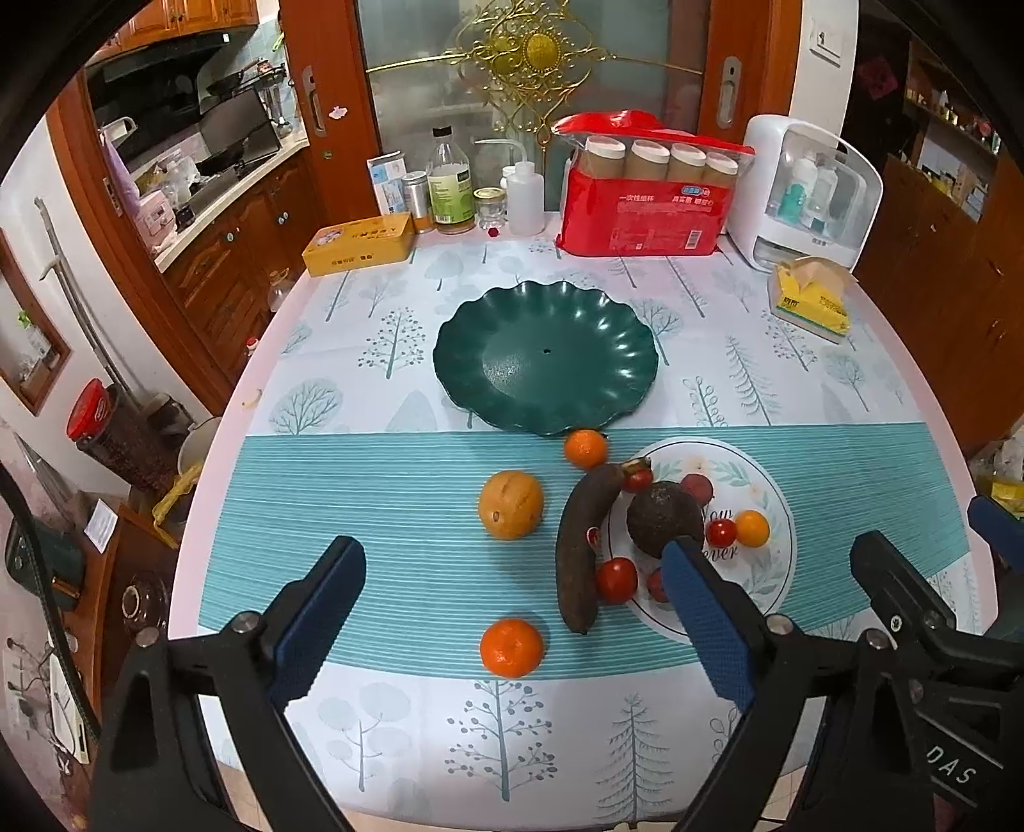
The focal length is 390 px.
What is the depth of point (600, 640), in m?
0.272
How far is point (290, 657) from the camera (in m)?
0.064
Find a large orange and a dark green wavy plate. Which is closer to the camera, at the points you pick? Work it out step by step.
Large orange: at (510, 645), depth ≈ 24.2 cm
Dark green wavy plate: at (545, 359), depth ≈ 42.9 cm
Comparison: 24.2 < 42.9
Closer to the camera: large orange
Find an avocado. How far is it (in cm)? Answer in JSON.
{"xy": [663, 512], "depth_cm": 27.8}
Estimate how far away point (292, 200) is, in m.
1.501
